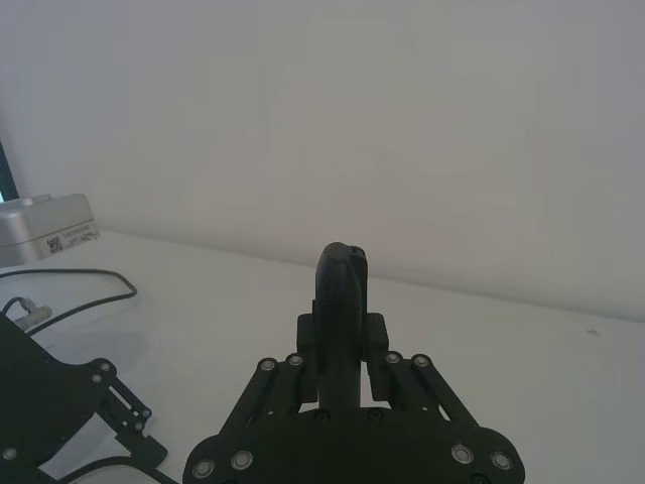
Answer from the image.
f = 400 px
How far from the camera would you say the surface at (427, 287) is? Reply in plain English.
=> In this image, the depth of the surface at (427, 287) is roughly 490 mm.
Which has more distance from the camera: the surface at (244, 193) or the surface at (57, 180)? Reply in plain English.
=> Of the surface at (57, 180) and the surface at (244, 193), the one sitting further away is the surface at (57, 180).
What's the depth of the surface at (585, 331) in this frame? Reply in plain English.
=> The z-distance from the camera to the surface at (585, 331) is 434 mm.
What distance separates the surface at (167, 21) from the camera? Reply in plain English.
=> The estimated depth of the surface at (167, 21) from the camera is 483 mm.
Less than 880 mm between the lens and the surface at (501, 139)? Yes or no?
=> Yes
